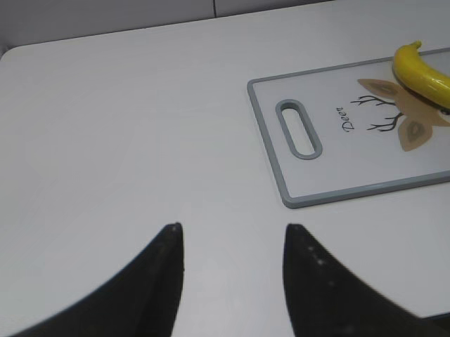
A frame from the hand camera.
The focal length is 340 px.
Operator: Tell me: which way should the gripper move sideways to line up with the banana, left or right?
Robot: right
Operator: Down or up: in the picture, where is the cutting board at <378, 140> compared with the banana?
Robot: down
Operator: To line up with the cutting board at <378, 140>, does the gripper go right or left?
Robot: right
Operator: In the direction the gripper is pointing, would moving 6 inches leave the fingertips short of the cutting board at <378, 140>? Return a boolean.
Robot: true
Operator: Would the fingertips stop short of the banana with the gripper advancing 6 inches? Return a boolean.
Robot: true
